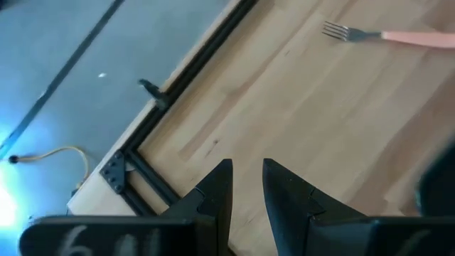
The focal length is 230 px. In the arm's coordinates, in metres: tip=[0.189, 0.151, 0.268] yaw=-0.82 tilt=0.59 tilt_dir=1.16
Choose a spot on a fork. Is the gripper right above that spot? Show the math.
Fork: at (439, 40)
Where the gripper would land: (281, 172)
Offset right in the picture ≈ 0.240 m
Offset up in the picture ≈ 0.190 m
Picture right, in the arm's axes = (cos(yaw), sin(yaw)) = (cos(-0.82), sin(-0.82)) = (0.682, -0.731)
Picture up, in the arm's axes = (-sin(yaw), cos(yaw)) = (0.731, 0.682)
Move = offset right × picture right + offset up × picture up = 0.240 × (0.682, -0.731) + 0.190 × (0.731, 0.682) = (0.303, -0.046) m
Target = tip + move = (0.189, 0.151) + (0.303, -0.046) = (0.492, 0.105) m
Length of the move = √(0.303² + (-0.046)²) = 0.306 m
Lined up (within 0.02 m)? 0.306 ≥ 0.02, so no
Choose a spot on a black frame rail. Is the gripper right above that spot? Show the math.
Black frame rail: at (114, 173)
Where the gripper would land: (281, 172)
Offset right in the picture ≈ -0.302 m
Offset up in the picture ≈ -0.001 m
Picture right, in the arm's axes = (cos(yaw), sin(yaw)) = (cos(-0.82), sin(-0.82)) = (0.682, -0.731)
Picture up, in the arm's axes = (-sin(yaw), cos(yaw)) = (0.731, 0.682)
Move = offset right × picture right + offset up × picture up = -0.302 × (0.682, -0.731) + (-0.001) × (0.731, 0.682) = (-0.207, 0.220) m
Target = tip + move = (0.189, 0.151) + (-0.207, 0.220) = (-0.018, 0.371) m
Length of the move = √((-0.207)² + 0.220²) = 0.302 m
Lined up (within 0.02 m)? 0.302 ≥ 0.02, so no
